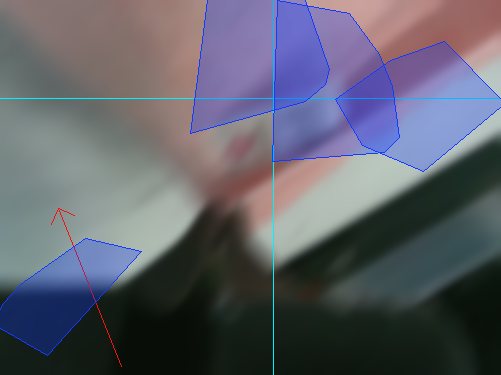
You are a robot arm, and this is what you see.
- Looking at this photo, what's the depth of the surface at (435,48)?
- 6.6 inches
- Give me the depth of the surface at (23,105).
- 4.9 inches
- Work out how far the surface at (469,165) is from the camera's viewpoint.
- 13.8 inches
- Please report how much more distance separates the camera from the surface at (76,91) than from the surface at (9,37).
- 0.9 inches
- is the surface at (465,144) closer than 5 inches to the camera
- no
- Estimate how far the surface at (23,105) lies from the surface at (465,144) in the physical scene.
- 12.0 inches
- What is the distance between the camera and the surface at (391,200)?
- 13.0 inches
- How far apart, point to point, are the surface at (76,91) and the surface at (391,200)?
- 10.7 inches
